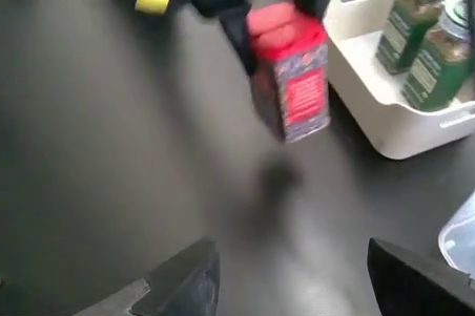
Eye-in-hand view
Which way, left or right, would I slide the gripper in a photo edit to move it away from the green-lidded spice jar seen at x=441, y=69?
left
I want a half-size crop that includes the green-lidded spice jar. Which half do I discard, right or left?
left
